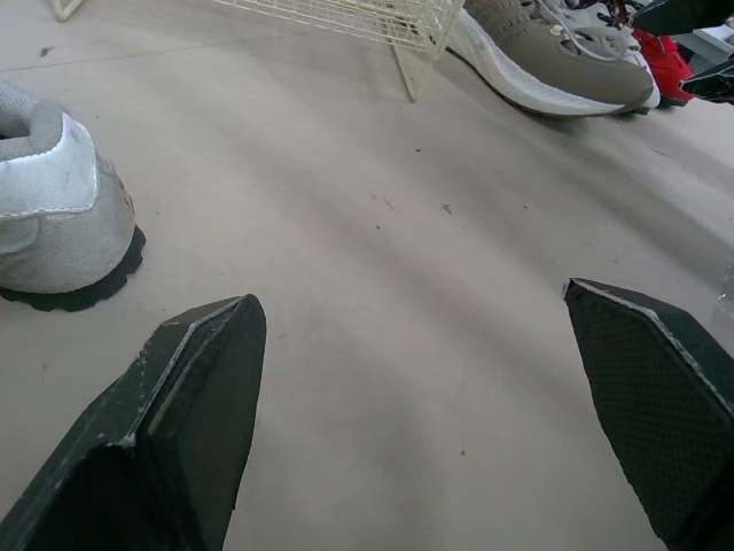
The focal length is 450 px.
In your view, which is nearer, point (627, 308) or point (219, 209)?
point (627, 308)

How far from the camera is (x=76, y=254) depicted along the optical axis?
0.454 ft

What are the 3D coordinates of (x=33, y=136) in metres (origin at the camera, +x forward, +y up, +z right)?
(0.119, 0.036, -0.089)

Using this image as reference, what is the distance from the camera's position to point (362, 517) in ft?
0.41

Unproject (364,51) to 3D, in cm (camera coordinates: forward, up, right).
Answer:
(34.5, 16.9, -0.4)

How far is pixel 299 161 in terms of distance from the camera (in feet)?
0.75

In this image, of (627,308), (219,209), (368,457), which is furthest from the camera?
(219,209)

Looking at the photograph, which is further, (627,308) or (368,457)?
(368,457)

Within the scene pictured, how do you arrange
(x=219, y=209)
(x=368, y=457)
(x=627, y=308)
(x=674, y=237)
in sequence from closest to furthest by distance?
(x=627, y=308), (x=368, y=457), (x=219, y=209), (x=674, y=237)

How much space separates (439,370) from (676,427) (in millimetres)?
103

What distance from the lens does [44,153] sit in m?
0.12

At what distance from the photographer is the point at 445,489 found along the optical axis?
13.6 cm

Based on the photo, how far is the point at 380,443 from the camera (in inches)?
5.53

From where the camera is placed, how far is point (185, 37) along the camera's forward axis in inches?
11.03

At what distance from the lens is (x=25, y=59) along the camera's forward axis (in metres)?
0.22

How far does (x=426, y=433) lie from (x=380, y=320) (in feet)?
0.15

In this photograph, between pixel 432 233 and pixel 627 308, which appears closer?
pixel 627 308

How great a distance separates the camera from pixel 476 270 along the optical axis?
0.693ft

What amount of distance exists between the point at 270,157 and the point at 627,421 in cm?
19.4

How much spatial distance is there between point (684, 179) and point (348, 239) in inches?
12.19

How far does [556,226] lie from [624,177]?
11.5 cm

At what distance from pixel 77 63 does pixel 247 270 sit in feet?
0.51

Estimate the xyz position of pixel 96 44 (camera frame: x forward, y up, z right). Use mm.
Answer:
(245, 125, -149)
